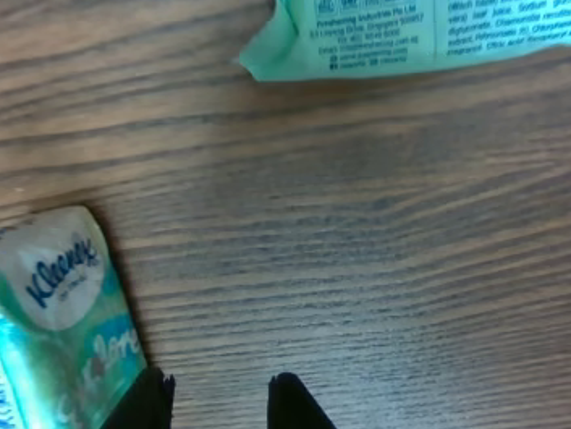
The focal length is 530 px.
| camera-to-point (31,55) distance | 0.142 m |
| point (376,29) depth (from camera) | 0.112 m |
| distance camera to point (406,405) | 0.175 m |
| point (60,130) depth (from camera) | 0.149 m |
